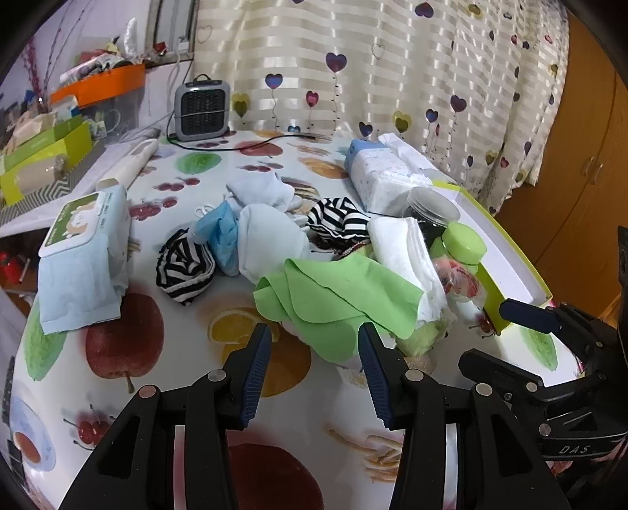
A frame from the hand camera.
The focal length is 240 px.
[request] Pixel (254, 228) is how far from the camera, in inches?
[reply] Roughly 7.2 in.
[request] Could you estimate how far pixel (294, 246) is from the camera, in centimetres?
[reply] Roughly 18.9 cm.
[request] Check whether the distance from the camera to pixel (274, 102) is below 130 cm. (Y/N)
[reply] Y.
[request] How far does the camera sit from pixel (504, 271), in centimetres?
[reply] Roughly 29.0 cm.
